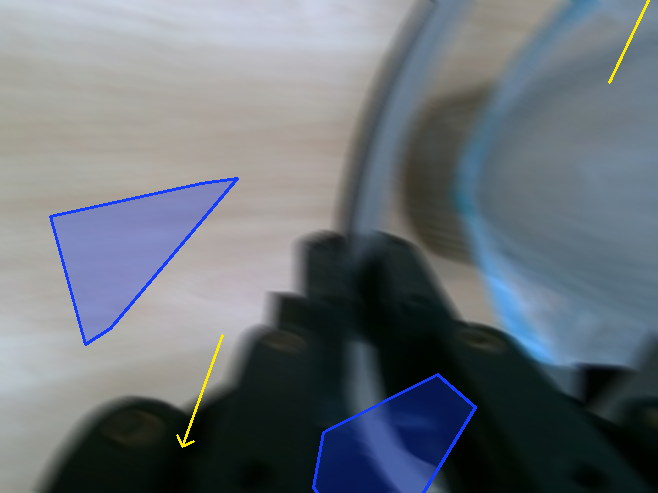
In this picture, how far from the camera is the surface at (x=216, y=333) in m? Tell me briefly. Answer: About 0.359 m from the camera.
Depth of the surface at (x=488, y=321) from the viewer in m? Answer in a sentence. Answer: I'd say 0.526 m.
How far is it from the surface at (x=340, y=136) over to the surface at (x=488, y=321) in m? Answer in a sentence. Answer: The distance is about 0.286 m.
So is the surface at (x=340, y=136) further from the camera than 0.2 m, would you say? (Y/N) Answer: Y
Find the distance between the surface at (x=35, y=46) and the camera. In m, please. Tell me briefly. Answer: About 0.272 m.
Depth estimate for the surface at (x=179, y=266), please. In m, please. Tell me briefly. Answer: Depth: 0.337 m.
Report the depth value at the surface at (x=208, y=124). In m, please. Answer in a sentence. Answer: I'd say 0.334 m.
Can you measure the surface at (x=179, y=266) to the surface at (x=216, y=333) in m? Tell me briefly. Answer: Close to 0.065 m.
